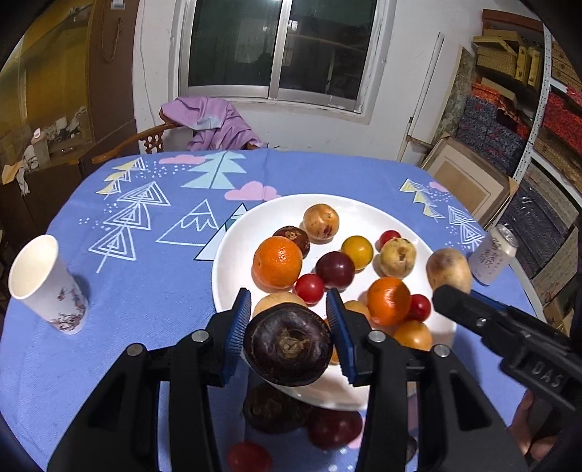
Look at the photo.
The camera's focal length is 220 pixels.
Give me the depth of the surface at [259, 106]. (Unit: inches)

41.9

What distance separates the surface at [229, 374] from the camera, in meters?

0.069

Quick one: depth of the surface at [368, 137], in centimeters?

121.9

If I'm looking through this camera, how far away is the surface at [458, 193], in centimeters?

98.2

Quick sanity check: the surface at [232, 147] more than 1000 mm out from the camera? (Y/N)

N

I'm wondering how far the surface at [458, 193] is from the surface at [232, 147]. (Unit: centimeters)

120.2

